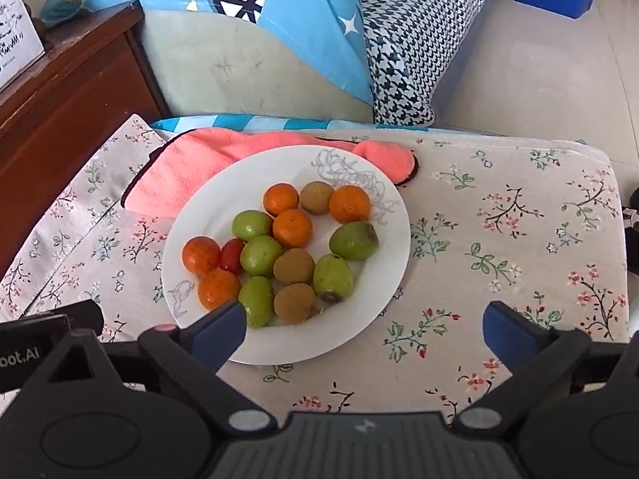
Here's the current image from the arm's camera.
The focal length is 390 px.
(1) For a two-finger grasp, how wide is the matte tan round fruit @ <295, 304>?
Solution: A grasp on the matte tan round fruit @ <295, 304> requires a jaw opening of about 28 mm.
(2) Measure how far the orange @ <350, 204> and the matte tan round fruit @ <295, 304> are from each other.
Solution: A string stretched from the orange @ <350, 204> to the matte tan round fruit @ <295, 304> would measure 86 mm.
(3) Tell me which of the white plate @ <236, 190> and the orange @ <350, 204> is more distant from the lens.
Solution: Between the white plate @ <236, 190> and the orange @ <350, 204>, the one lying at greater depth is the white plate.
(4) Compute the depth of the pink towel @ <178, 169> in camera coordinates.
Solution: The pink towel @ <178, 169> lies at roughly 364 mm from the camera.
